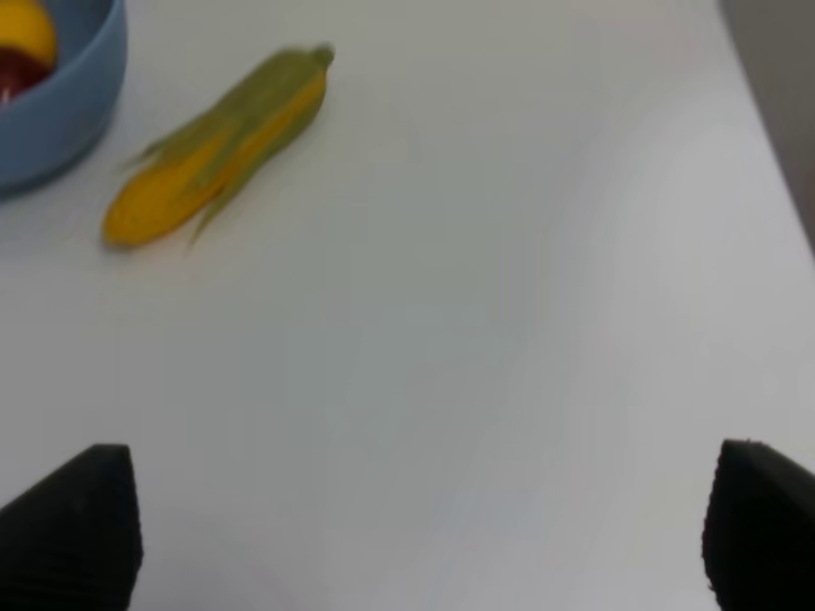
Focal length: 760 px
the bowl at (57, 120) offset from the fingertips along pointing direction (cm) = 35
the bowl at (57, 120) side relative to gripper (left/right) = left
